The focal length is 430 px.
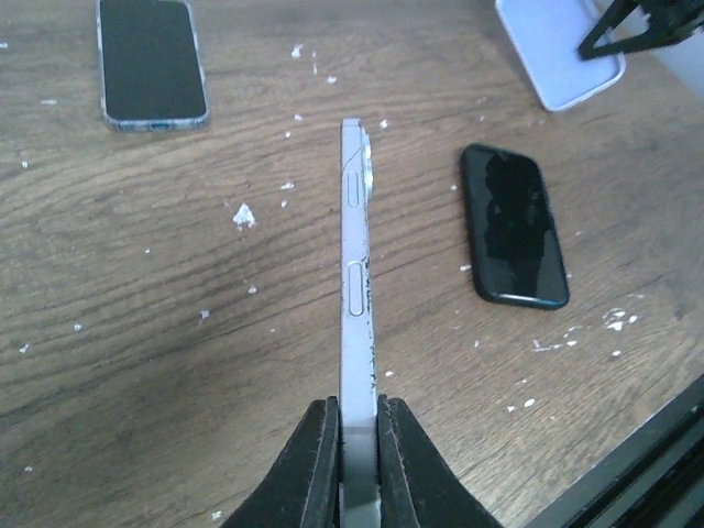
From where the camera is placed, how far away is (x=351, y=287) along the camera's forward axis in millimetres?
104

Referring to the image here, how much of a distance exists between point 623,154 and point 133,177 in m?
0.467

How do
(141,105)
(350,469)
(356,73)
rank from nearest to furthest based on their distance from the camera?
(350,469) → (141,105) → (356,73)

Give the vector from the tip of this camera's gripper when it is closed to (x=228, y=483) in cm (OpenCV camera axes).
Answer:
(-6.8, 7.8, 12.9)

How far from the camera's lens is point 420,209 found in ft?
1.136

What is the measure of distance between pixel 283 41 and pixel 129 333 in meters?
0.306

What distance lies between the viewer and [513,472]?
0.262 metres

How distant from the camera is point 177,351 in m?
0.249

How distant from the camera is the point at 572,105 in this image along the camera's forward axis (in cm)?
44.5

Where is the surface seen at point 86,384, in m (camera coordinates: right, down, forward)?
(-0.145, 0.063, 0.229)

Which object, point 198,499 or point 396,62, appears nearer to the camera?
point 198,499

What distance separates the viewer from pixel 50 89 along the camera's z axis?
1.037ft

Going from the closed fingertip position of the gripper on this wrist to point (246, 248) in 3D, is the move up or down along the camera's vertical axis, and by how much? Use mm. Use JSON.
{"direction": "up", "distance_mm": 48}

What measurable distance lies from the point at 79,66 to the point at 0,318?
211 mm

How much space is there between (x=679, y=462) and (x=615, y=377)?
0.218 ft

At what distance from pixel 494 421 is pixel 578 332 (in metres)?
0.107

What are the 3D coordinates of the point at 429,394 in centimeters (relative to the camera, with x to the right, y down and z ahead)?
(4.6, 8.0, 27.4)

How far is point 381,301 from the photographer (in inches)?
11.70

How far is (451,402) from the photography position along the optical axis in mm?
275

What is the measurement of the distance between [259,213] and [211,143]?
0.238ft

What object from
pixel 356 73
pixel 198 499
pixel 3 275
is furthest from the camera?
pixel 356 73

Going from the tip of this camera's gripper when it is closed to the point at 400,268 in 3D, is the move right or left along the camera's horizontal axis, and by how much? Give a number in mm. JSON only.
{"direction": "right", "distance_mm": 32}

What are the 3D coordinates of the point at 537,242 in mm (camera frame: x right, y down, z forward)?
(145, -20, 344)

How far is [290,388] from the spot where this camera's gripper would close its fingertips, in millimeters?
168

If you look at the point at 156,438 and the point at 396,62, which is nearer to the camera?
the point at 156,438

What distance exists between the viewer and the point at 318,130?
1.184ft

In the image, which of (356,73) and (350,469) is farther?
(356,73)
